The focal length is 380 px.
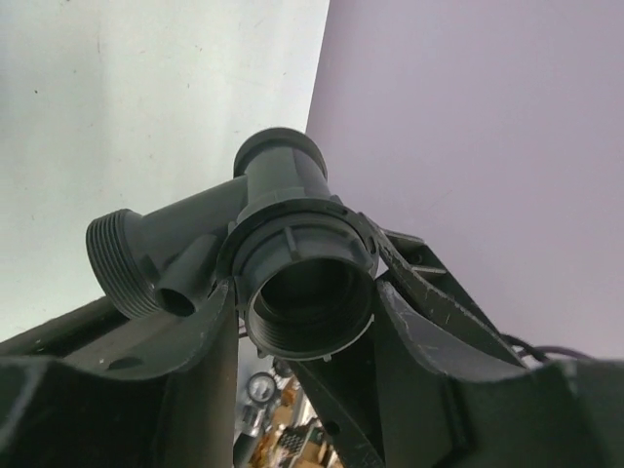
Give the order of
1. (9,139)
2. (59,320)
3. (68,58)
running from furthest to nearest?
(59,320)
(68,58)
(9,139)

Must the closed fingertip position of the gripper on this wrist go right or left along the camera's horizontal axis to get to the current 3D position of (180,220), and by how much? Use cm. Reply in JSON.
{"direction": "left", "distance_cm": 6.5}

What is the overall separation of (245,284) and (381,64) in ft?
2.388

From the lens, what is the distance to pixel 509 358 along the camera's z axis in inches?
7.29

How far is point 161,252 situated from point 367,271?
0.331ft

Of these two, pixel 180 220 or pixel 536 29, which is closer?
pixel 180 220

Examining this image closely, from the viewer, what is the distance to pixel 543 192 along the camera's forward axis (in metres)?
0.719

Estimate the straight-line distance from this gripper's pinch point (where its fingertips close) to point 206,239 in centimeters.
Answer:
6.8

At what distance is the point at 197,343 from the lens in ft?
0.280

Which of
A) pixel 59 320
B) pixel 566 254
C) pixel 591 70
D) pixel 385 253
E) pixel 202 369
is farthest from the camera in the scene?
pixel 566 254

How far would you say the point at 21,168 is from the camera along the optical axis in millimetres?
262

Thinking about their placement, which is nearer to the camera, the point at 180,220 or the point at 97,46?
the point at 180,220

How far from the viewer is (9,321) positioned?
0.937ft

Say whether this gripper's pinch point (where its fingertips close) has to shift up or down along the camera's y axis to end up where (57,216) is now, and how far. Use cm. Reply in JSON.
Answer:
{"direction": "up", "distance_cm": 3.4}

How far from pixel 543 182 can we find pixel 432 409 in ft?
2.562

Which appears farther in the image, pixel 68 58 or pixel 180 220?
pixel 68 58

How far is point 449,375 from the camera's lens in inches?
2.26

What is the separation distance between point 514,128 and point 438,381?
30.44 inches

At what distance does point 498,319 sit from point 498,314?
0.035ft

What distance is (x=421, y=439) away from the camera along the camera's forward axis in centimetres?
7.3

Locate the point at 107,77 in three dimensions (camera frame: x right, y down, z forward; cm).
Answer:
(-16.8, -12.9, 30.6)

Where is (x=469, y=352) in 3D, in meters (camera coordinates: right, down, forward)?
(0.032, 0.024, 0.079)

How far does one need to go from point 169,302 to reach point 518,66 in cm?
75.4

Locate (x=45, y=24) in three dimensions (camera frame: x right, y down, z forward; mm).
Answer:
(-180, -141, 251)

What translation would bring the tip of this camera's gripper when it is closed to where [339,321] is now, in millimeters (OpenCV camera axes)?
(12, 18, 12)

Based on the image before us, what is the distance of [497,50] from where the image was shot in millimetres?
690

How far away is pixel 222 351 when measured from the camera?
9.6 centimetres
